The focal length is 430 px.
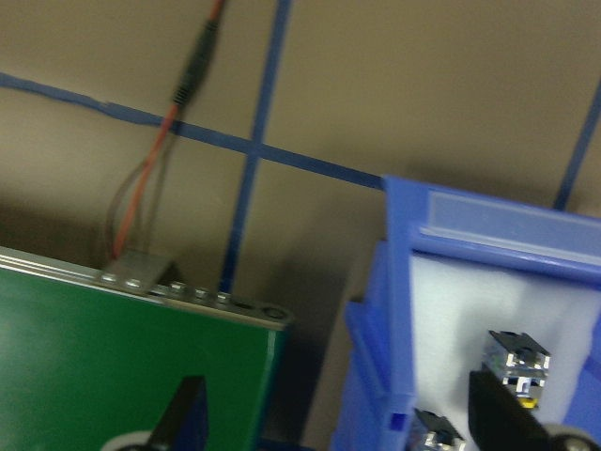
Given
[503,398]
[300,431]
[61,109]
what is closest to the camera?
[503,398]

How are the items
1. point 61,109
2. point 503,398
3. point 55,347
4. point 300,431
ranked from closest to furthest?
1. point 503,398
2. point 55,347
3. point 61,109
4. point 300,431

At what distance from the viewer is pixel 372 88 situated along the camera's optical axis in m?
0.323

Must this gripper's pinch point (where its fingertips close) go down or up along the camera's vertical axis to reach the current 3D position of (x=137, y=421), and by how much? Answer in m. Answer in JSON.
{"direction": "down", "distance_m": 0.075}

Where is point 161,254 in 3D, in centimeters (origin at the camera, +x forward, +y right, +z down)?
(34.3, -11.5, 2.5)

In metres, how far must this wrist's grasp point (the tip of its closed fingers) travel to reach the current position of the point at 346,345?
0.213

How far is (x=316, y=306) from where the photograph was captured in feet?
1.176

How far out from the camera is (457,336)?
339 millimetres

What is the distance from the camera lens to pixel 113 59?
0.310m

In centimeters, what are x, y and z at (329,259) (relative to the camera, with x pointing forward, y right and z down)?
(35.0, 1.9, 3.0)

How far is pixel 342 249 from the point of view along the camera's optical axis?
0.349 m

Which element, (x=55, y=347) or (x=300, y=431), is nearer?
(x=55, y=347)

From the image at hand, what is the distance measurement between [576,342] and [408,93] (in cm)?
24.0

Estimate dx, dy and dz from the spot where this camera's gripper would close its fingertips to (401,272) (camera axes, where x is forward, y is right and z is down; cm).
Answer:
(10.1, 4.6, -3.0)

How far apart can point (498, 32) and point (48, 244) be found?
0.376m

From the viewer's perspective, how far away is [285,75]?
31.8 cm

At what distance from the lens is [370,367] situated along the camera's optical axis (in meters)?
0.277

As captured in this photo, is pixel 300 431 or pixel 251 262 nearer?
pixel 251 262

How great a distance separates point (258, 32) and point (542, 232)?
242mm

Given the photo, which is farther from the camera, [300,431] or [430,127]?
[300,431]

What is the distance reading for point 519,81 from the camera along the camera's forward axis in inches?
12.88

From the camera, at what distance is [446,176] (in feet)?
1.118

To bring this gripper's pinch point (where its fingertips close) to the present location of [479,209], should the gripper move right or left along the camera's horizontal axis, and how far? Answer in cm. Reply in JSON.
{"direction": "right", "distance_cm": 10.8}

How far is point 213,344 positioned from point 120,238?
4.70 inches

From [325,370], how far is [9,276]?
0.800ft

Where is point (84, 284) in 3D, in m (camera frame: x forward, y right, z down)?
(0.273, -0.140, 0.039)

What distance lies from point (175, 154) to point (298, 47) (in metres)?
0.120
